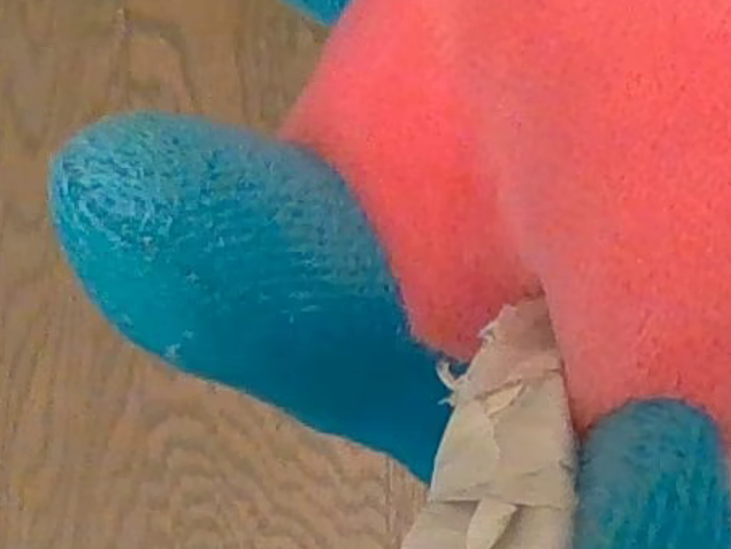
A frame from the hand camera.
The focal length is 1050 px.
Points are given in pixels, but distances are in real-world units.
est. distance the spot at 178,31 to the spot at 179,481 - 9.1 inches
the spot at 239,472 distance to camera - 22.1 inches
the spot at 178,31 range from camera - 21.9 inches
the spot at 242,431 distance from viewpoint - 22.0 inches
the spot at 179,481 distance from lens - 22.4 inches
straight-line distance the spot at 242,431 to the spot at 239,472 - 0.9 inches
